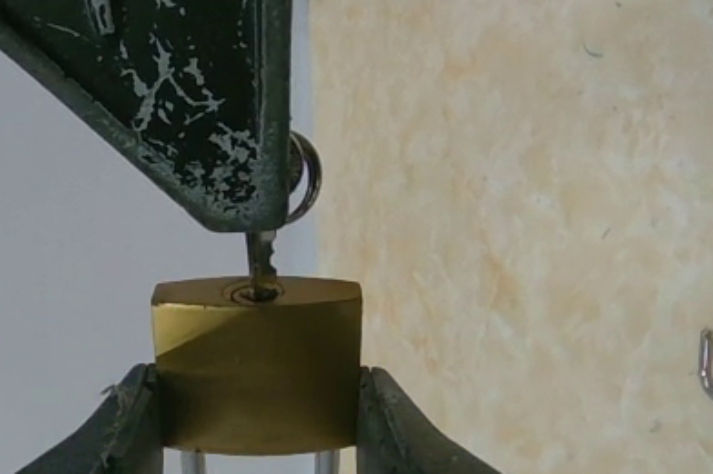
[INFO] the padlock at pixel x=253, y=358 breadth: 1.4 in
